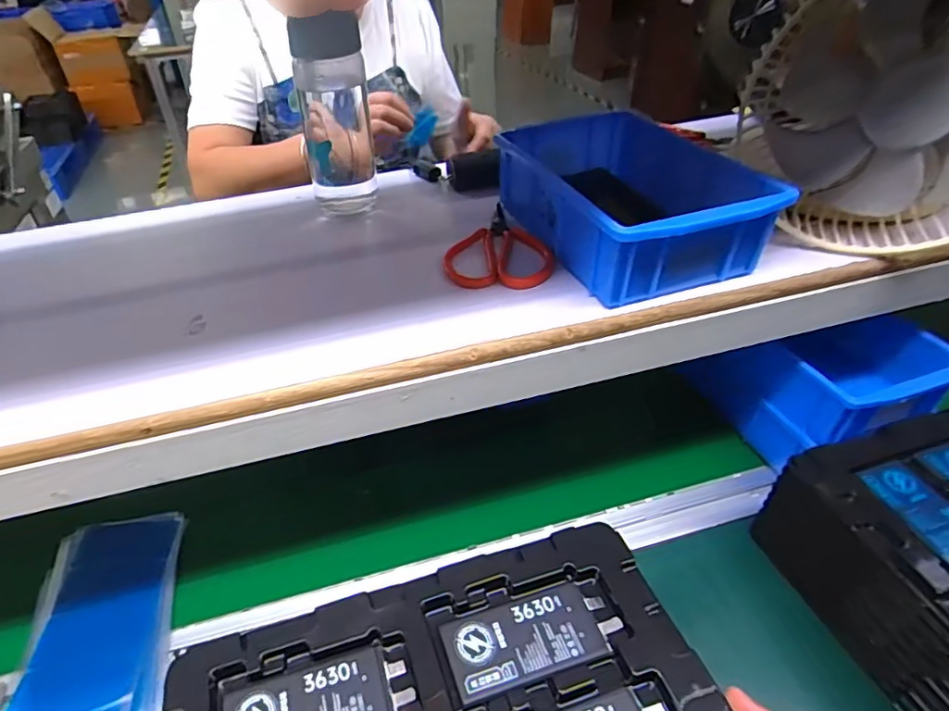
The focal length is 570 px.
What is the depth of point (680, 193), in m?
0.408
